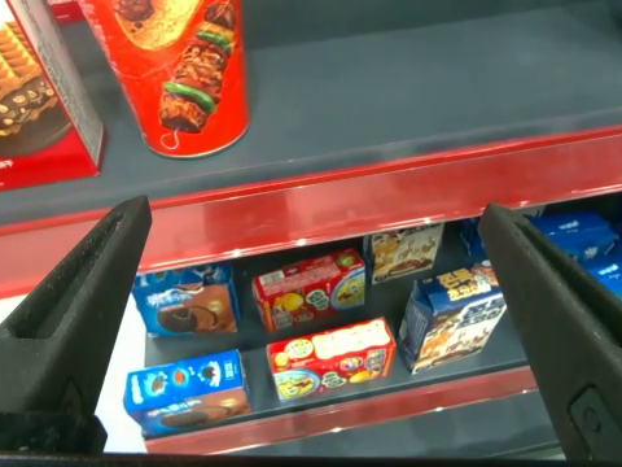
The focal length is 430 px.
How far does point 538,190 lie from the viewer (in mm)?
255

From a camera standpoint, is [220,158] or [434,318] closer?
[220,158]

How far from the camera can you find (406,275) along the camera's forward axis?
0.607m

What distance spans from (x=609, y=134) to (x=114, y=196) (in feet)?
0.880

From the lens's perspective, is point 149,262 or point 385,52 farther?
point 385,52

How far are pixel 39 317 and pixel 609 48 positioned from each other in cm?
36.9

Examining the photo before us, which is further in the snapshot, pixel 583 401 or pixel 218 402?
pixel 218 402

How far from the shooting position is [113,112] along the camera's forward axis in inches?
10.07

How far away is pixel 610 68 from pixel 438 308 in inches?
9.64

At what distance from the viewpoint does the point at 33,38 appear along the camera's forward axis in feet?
0.549

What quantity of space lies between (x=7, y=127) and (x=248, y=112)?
0.120m

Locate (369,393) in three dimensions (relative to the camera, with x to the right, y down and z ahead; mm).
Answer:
(70, 192, 511)

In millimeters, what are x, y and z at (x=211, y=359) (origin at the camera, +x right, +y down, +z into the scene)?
(-110, 141, 461)

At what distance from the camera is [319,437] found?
56.7 centimetres

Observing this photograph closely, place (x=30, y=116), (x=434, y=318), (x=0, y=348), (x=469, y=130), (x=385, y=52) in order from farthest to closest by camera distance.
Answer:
(x=434, y=318) → (x=385, y=52) → (x=469, y=130) → (x=30, y=116) → (x=0, y=348)

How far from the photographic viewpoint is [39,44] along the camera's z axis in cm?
17.2

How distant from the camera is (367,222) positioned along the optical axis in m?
0.243

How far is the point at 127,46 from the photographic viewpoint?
0.181 m

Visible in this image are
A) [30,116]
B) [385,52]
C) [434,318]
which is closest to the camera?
[30,116]

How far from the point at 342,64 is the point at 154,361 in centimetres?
42.0

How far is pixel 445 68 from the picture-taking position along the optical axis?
0.944 feet

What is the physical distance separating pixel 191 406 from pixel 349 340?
188 millimetres

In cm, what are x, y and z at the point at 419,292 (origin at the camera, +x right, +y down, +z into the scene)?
(11.4, 6.2, 45.5)
